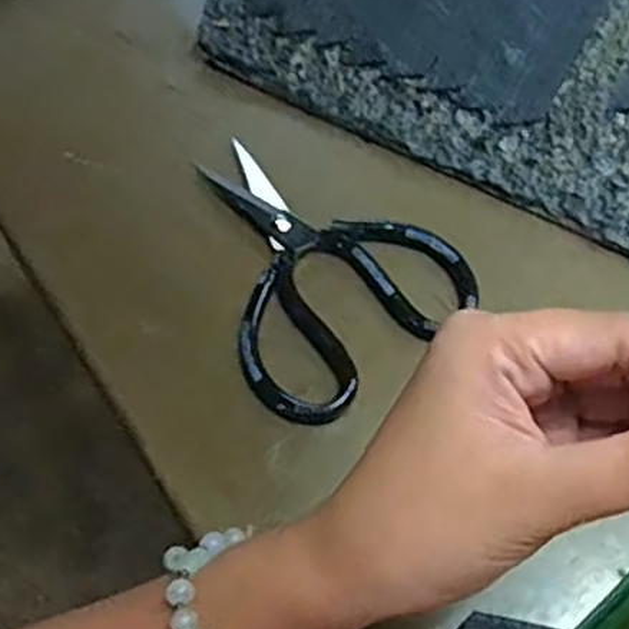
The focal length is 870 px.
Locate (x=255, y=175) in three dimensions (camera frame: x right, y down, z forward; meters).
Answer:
(-0.033, -0.082, 0.529)

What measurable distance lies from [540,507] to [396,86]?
0.380 m

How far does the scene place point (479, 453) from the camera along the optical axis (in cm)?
21.1

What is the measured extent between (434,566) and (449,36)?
1.298 ft

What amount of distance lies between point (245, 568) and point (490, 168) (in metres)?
0.325

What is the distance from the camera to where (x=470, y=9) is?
0.534 metres

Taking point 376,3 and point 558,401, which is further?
point 376,3

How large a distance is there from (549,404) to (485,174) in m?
0.296

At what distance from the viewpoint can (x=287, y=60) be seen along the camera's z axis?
560 millimetres

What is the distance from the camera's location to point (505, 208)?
0.504 meters

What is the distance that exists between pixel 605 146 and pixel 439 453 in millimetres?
338

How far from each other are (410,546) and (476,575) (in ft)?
0.059

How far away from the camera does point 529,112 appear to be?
512mm

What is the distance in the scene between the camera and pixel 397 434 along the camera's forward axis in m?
0.224

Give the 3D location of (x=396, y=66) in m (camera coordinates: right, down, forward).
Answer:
(0.052, -0.151, 0.539)

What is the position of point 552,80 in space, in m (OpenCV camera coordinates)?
(0.142, -0.138, 0.512)

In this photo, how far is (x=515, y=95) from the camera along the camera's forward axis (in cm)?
51.6

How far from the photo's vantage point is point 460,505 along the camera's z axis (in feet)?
0.692

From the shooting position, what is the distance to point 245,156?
0.534 metres
